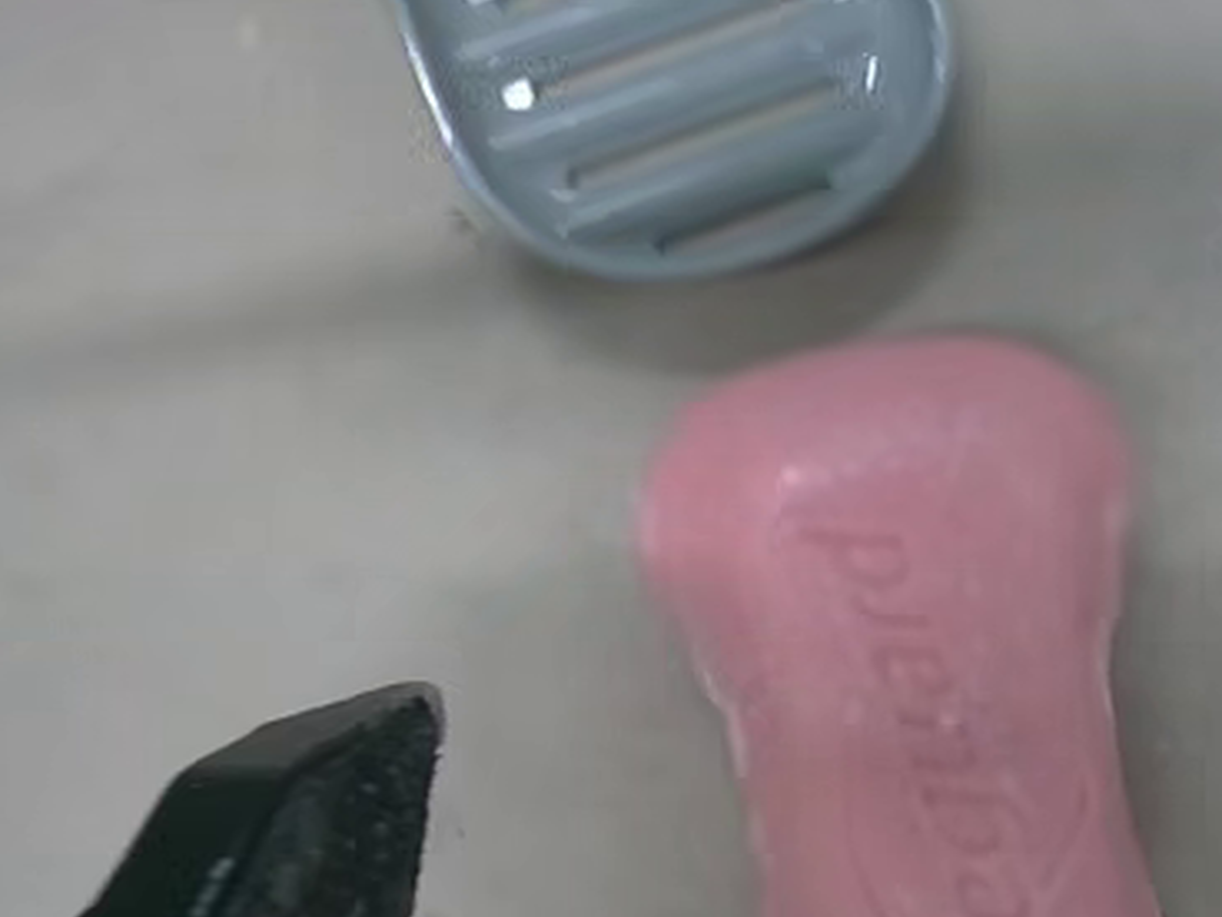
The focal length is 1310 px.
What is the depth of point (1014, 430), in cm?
12.2
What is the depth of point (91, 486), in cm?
14.3
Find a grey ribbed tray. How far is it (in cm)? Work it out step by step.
Position in the image: (672, 4)
Endpoints: (406, 34), (948, 34)
Apparent size = 948 - 406 = 542 px
Actual size ~ 6.2 cm
Depth = focal length * actual size / apparent size = 1310 * 6.2 / 542 = 15.0 cm
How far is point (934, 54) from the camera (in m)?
0.148
